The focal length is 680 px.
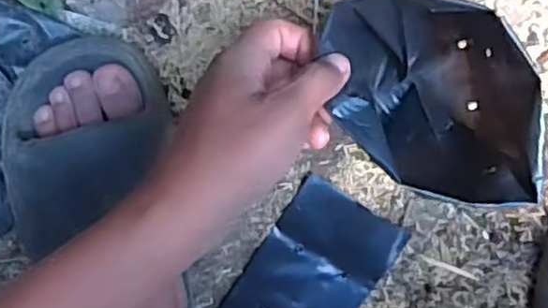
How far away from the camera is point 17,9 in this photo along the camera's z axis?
1.495 ft

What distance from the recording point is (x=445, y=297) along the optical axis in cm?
53.3

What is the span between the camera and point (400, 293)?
540mm

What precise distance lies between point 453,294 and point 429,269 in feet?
0.089

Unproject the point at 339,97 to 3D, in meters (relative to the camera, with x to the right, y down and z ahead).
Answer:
(0.035, -0.030, 0.363)

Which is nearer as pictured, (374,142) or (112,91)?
(374,142)

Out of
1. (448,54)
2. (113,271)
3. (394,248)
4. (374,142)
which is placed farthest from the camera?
(394,248)

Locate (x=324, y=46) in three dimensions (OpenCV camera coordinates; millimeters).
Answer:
(26, -56, 359)

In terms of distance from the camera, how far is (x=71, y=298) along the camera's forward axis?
0.921 feet

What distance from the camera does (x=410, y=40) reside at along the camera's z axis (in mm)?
417

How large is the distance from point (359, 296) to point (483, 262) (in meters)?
0.098

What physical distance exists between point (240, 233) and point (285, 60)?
0.635 feet

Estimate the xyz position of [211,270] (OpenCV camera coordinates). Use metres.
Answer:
(-0.050, 0.092, 0.534)

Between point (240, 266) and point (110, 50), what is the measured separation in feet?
0.651

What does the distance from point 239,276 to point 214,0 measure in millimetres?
216

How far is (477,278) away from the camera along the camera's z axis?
20.69 inches

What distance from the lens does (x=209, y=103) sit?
321mm

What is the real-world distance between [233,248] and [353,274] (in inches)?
3.78

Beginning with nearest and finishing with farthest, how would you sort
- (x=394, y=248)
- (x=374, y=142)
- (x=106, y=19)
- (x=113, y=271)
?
(x=113, y=271) < (x=374, y=142) < (x=106, y=19) < (x=394, y=248)

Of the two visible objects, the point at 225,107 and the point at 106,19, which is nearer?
the point at 225,107

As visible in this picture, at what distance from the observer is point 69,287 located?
0.923ft

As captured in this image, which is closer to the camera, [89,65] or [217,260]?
[89,65]

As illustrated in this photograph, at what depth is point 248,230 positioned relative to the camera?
0.528 m
